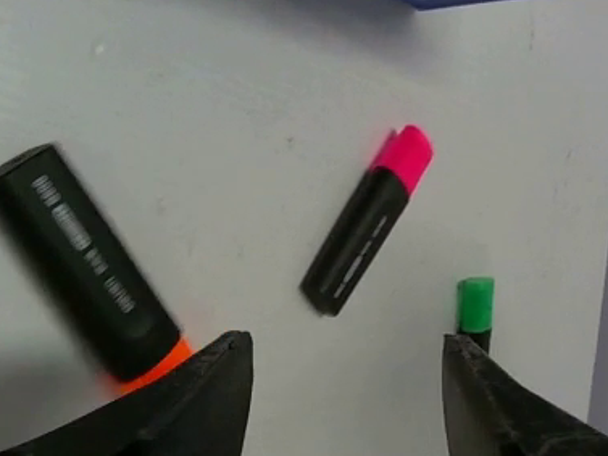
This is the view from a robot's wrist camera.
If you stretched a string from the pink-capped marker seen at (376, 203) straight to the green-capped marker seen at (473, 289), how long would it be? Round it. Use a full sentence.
The pink-capped marker seen at (376, 203) and the green-capped marker seen at (473, 289) are 5 in apart.
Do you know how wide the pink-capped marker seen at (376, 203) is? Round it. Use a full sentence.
The pink-capped marker seen at (376, 203) has a width of 1 in.
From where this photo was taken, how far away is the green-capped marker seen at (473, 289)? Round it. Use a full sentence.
The green-capped marker seen at (473, 289) is at a depth of 16 in.
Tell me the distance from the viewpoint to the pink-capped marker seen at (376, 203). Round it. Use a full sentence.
Looking through the camera, the pink-capped marker seen at (376, 203) is about 12 in away.
